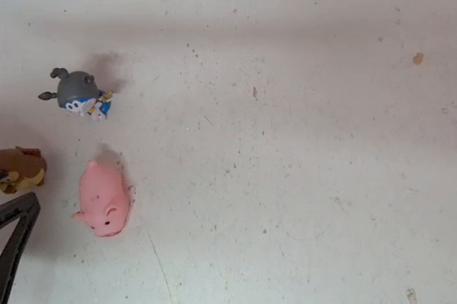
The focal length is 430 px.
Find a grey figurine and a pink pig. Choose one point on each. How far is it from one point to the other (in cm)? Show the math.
Grey figurine: at (79, 96), depth ≈ 30.8 cm
Pink pig: at (100, 189), depth ≈ 30.0 cm
Difference across the image ≈ 6.3 cm
Depth difference = 30.8 - 30.0 = 0.8 cm
Straight-line distance = √(difference across the image² + depth difference²) = √(6.3² + 0.8²) = 6.4 cm
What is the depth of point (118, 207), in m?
0.302
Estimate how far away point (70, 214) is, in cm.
32.9
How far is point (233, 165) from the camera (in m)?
0.304
